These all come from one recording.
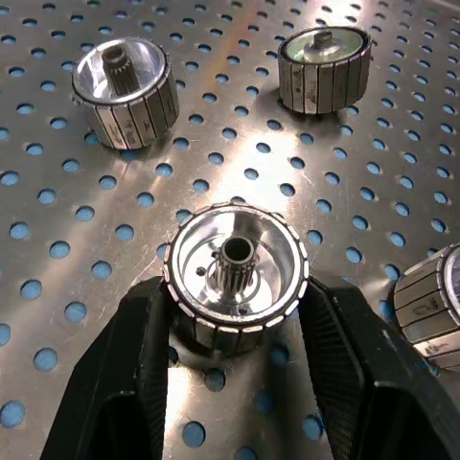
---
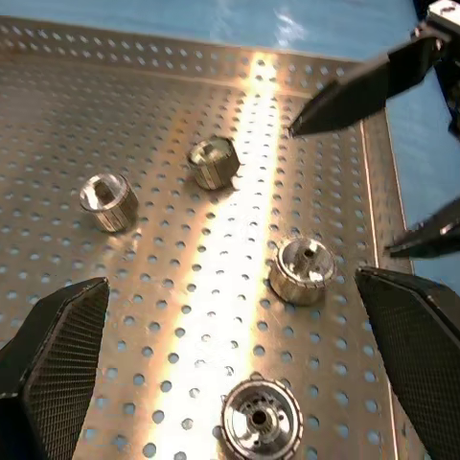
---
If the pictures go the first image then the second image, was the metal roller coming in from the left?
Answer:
No.
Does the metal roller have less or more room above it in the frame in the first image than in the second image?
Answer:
Less.
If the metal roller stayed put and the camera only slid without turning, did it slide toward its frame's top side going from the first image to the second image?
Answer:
Yes.
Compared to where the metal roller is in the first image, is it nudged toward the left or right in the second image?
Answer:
Left.
